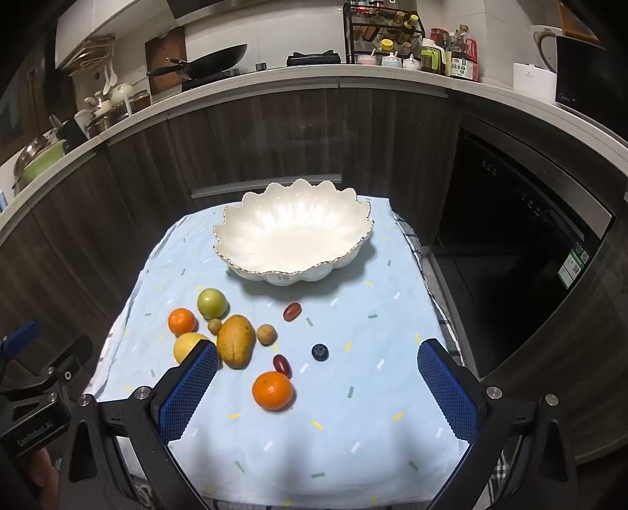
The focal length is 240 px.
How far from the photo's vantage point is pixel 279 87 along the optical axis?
0.570 metres

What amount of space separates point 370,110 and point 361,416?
2.547 ft

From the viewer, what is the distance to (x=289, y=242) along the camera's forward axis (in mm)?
462

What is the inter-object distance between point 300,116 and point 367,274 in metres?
0.565

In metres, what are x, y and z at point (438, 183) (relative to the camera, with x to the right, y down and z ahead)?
(0.458, -0.328, 0.790)

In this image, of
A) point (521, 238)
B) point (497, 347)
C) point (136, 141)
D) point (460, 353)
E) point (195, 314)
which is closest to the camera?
point (460, 353)

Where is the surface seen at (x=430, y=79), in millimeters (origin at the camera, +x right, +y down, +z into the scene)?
(343, -581, 500)

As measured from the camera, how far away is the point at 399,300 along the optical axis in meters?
0.345

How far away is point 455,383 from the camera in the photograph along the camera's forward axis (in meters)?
0.070

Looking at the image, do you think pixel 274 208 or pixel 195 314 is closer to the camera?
pixel 195 314

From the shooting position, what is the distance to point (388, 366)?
10.98 inches

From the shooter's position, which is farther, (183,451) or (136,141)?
(136,141)

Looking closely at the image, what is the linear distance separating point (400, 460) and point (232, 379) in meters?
0.228

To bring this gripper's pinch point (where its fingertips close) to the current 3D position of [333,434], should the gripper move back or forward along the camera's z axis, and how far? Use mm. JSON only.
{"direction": "forward", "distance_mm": 95}

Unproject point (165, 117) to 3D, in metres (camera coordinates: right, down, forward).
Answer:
(-0.531, -0.531, 0.591)

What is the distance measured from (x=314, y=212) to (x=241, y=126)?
1.458 feet

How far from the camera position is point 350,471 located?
0.623ft

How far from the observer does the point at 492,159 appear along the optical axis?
0.465 meters

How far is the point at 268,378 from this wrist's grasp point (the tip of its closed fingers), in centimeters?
15.4

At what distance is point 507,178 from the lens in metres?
0.425

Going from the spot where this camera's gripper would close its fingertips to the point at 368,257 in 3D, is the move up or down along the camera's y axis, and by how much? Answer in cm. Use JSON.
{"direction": "up", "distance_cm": 5.8}

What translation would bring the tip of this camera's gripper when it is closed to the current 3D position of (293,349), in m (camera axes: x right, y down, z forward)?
(-0.033, 0.069, 0.179)

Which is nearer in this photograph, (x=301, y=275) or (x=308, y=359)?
(x=308, y=359)

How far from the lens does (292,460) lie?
0.667ft

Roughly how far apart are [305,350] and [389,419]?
141 millimetres

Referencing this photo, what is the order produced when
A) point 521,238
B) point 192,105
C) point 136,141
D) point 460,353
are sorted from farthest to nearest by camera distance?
point 136,141
point 192,105
point 521,238
point 460,353

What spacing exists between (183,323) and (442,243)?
92.4 centimetres
